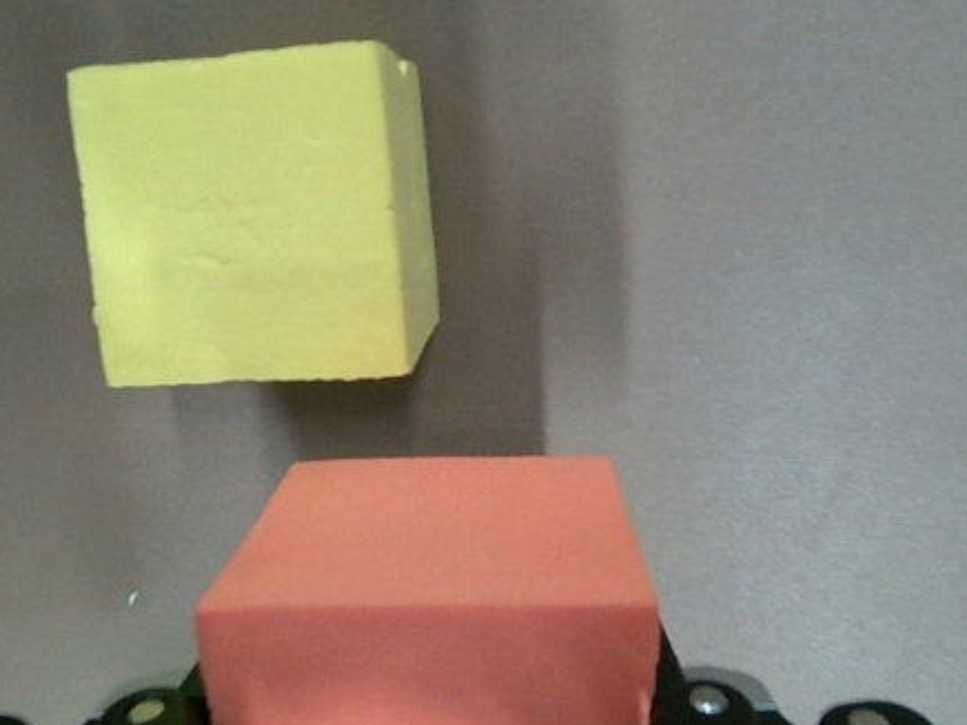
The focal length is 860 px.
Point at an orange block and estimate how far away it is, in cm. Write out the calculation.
Location: (429, 630)
Opposite edges: (200, 642), (657, 642)
Size in the image = 657 - 200 = 457 px
Actual size ≈ 5.8 cm
Depth = focal length * actual size / size in the image = 860 * 5.8 / 457 = 10.9 cm
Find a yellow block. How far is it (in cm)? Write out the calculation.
Location: (258, 209)
Opposite edges: (240, 54), (270, 379)
Size in the image = sqrt((270 - 240)^2 + (379 - 54)^2) = 326 px
Actual size ≈ 6.1 cm
Depth = focal length * actual size / size in the image = 860 * 6.1 / 326 = 16.1 cm
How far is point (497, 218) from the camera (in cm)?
21.3
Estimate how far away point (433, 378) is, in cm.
22.1
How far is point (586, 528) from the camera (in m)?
0.130
